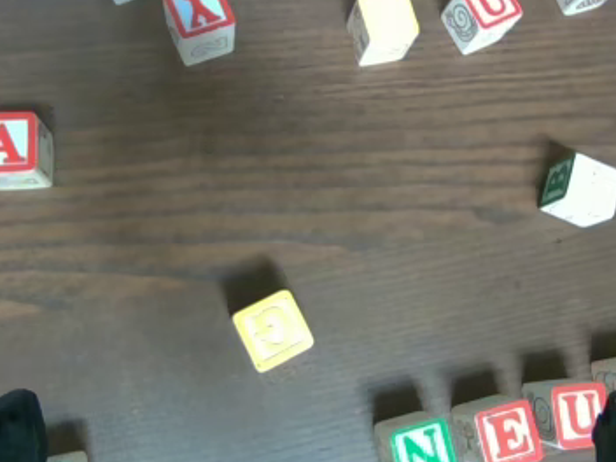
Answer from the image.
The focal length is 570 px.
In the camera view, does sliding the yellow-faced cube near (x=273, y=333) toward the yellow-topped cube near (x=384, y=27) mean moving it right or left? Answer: right
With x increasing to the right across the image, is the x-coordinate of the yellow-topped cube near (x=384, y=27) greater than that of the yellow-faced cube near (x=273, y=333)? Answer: yes
